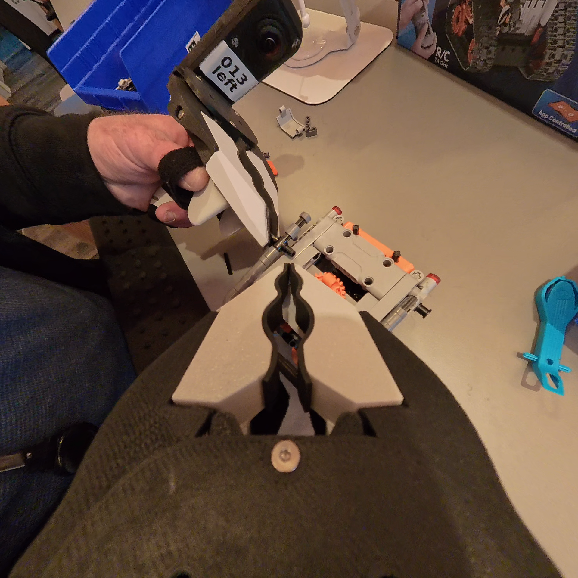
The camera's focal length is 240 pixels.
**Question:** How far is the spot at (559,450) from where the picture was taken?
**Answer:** about 173 millimetres

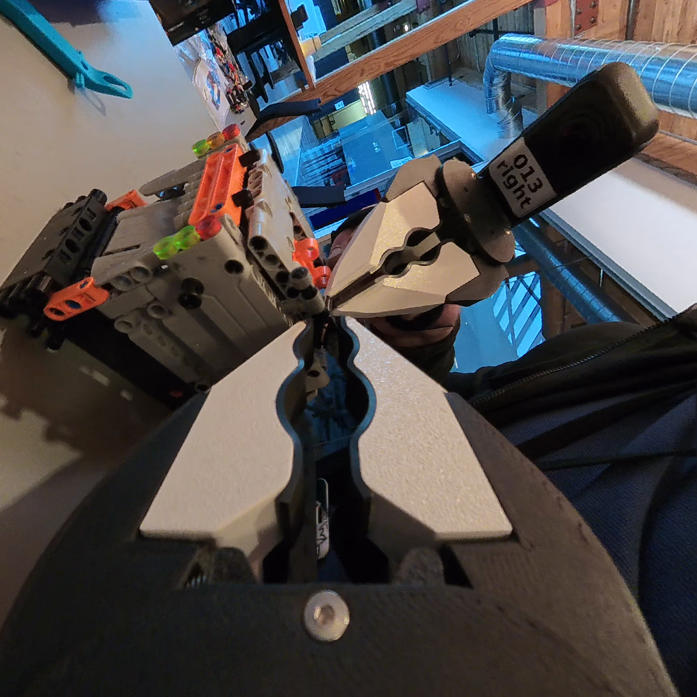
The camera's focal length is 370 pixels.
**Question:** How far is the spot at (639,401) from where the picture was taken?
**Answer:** about 289 millimetres

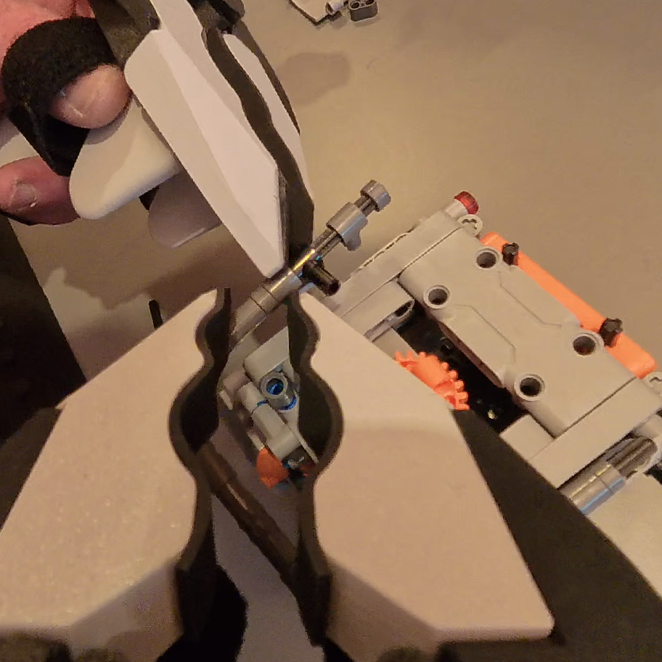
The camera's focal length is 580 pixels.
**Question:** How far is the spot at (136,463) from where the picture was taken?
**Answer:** about 79 millimetres

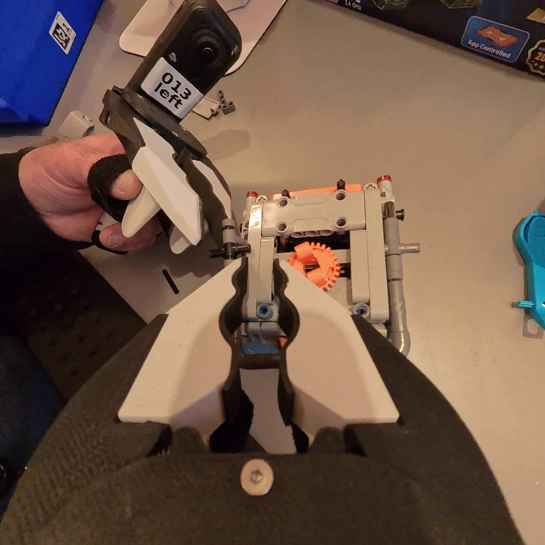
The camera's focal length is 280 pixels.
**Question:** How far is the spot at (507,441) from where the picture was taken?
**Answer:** about 189 millimetres

